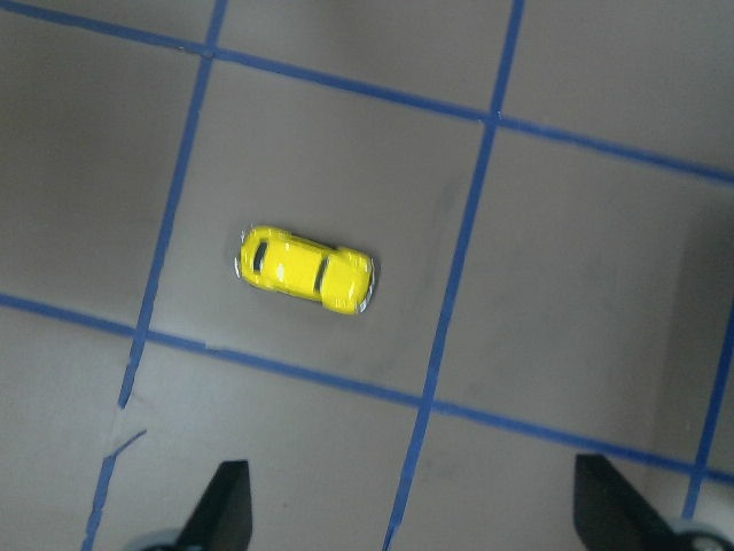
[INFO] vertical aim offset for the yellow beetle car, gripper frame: up 46mm
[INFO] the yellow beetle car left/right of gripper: left
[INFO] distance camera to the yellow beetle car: 416mm
